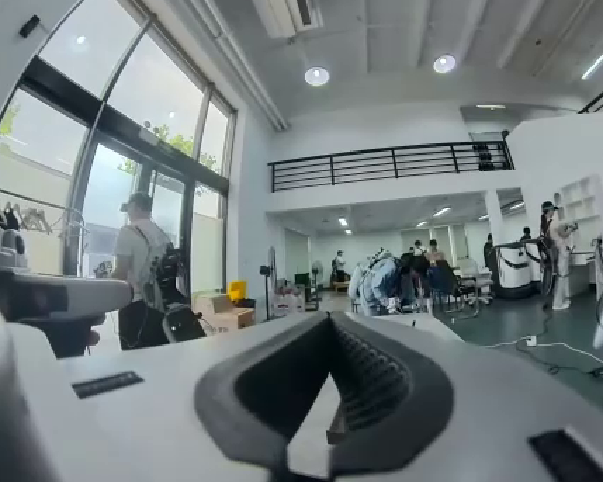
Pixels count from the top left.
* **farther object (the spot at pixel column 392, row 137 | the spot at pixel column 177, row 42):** the spot at pixel column 392, row 137
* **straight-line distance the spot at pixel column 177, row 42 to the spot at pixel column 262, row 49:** 2.1 m
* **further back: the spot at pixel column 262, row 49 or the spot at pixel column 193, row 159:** the spot at pixel column 262, row 49
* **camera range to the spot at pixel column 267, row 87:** 4.8 m
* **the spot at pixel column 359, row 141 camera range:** 4.5 m
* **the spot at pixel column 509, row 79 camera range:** 3.0 m
